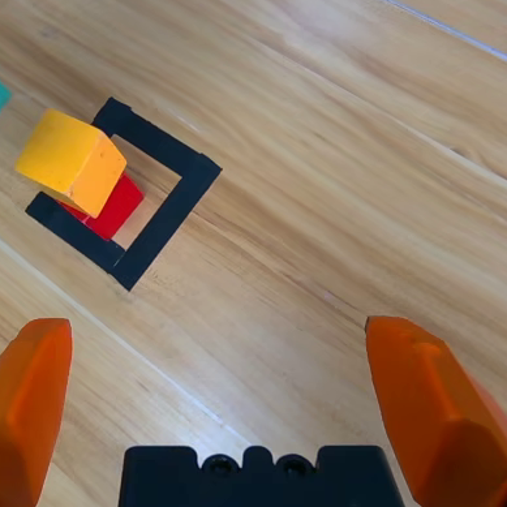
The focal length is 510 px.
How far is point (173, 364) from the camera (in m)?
0.327
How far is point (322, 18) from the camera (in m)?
0.342
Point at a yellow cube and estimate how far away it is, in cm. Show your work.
Pixel: (71, 158)
Edge pixels: (30, 138), (114, 184)
Size in pixels = sqrt((114 - 30)^2 + (184 - 138)^2) = 96 px
True size: about 5.2 cm
Depth = focal length * true size / size in pixels = 510 * 5.2 / 96 = 27.6 cm
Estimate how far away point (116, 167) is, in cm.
30.0
